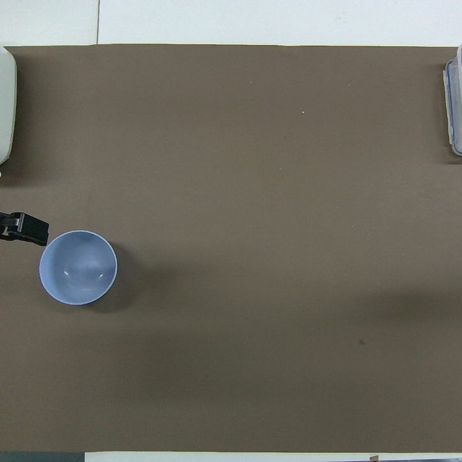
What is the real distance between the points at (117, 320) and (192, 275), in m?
0.167
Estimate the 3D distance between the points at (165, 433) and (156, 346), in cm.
15.9
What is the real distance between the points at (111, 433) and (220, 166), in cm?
54.3
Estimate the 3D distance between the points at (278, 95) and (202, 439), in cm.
68.0
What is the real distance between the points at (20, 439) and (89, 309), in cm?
26.3
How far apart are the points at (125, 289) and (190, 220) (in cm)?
18.3
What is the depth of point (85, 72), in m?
0.890
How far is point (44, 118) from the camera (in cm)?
88.3
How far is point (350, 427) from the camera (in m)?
0.815
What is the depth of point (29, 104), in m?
0.887
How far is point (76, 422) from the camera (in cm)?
81.1
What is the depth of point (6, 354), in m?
0.830
